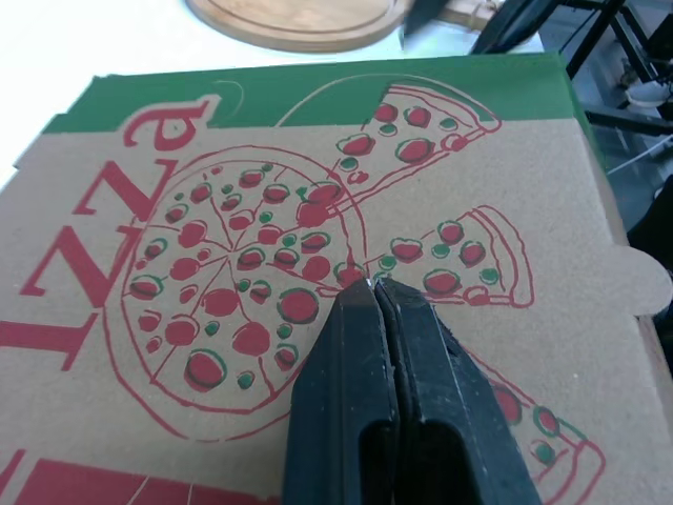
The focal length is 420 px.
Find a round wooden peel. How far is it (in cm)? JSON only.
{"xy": [288, 25], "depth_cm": 31.1}
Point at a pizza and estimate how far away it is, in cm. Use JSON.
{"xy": [470, 260], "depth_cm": 11.1}
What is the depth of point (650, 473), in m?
0.075
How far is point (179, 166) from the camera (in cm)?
14.9
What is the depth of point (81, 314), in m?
0.120
